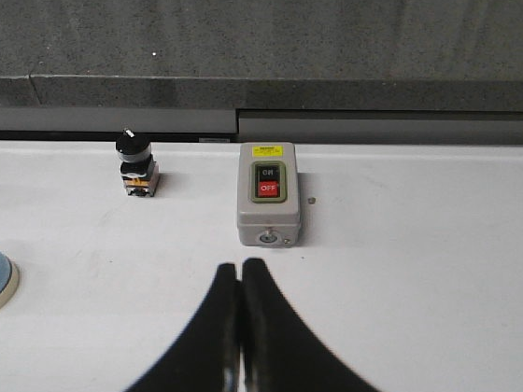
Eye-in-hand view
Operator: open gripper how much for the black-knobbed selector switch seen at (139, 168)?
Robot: 3.3 cm
